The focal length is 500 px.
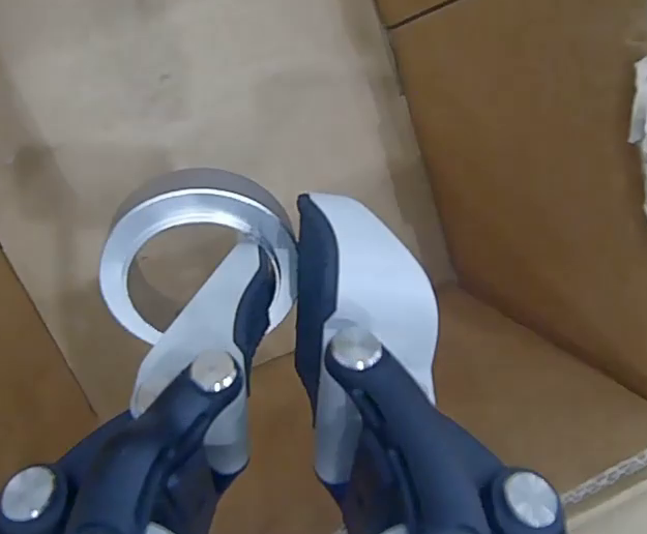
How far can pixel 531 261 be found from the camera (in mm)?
207

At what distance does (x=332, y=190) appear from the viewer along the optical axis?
26.1 cm

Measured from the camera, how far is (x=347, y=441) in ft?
0.286

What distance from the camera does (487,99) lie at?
0.190m

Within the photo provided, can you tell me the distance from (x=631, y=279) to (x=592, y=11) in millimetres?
81

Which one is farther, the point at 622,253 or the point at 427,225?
the point at 427,225

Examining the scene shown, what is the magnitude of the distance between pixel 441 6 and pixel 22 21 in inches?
7.21

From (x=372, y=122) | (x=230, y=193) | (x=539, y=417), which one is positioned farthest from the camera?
(x=372, y=122)

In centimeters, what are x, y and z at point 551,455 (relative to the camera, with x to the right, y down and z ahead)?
(7.4, 6.2, 16.6)

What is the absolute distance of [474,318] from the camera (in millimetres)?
255

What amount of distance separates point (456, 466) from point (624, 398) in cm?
13.5

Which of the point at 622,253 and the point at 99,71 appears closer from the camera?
the point at 622,253

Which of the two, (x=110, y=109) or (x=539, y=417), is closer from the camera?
(x=539, y=417)

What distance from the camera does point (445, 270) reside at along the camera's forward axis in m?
0.290

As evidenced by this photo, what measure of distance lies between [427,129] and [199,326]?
0.190 m

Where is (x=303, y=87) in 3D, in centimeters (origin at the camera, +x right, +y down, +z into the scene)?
(-1.2, -9.0, 24.3)

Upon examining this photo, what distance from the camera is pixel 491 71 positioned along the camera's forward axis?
0.591 feet

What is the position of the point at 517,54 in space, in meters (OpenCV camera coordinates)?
(0.064, -0.071, 0.163)

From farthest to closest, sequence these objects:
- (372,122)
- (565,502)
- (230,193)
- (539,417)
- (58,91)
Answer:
(372,122), (58,91), (539,417), (565,502), (230,193)

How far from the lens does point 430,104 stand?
0.235m

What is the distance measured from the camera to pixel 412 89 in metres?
0.248

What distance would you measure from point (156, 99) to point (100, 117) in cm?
2.7

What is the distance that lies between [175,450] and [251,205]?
0.059 metres
